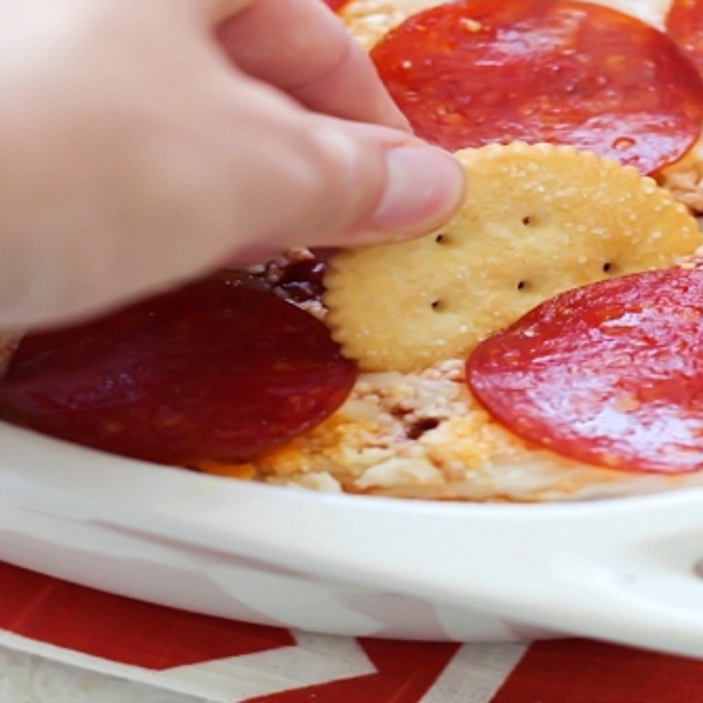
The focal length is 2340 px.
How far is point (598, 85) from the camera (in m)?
0.330
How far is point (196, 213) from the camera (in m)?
0.242
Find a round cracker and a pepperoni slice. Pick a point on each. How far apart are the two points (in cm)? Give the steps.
Round cracker: pixel (501, 253), depth ≈ 29.7 cm
Pepperoni slice: pixel (657, 371), depth ≈ 29.0 cm
Difference in the image plane ≈ 2.4 cm
Depth difference = 29.7 − 29.0 = 0.7 cm
Distance = √(difference in the image plane² + depth difference²) = √(2.4² + 0.7²) = 2.5 cm
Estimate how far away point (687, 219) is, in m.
0.308
